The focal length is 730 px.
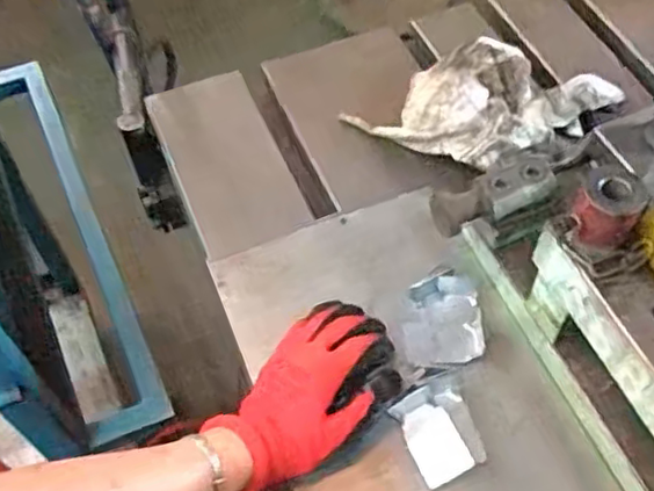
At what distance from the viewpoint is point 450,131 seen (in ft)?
2.26

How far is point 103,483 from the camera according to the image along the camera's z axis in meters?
0.42

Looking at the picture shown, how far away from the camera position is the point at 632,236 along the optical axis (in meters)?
0.47

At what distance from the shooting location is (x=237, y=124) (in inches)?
30.53

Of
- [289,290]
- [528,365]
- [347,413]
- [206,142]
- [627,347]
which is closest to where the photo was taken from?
[627,347]

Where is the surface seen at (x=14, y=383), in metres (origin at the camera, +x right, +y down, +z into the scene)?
(-0.271, 0.120, 0.638)

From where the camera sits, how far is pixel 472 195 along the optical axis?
1.904 ft

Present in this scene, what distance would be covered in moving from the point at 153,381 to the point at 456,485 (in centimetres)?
105.1

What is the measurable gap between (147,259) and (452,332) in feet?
4.88

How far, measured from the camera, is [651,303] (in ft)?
1.51

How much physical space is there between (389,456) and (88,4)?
54.9 centimetres

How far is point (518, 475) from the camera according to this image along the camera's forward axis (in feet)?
1.74

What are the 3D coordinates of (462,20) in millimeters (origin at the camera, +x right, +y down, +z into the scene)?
(153, -253, 825)

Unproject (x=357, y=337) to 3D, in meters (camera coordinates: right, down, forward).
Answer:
(0.023, 0.069, 0.549)

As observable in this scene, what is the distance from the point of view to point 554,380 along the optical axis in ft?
1.85

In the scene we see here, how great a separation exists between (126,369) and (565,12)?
106.3 cm

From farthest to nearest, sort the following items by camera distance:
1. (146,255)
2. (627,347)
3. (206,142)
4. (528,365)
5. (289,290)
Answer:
(146,255), (206,142), (289,290), (528,365), (627,347)

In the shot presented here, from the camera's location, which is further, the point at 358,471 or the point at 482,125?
the point at 482,125

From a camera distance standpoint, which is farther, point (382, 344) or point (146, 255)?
point (146, 255)

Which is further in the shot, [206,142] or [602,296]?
[206,142]

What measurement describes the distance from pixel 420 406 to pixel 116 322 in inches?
40.01

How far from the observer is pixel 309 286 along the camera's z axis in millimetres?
659

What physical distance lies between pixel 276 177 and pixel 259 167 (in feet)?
0.07
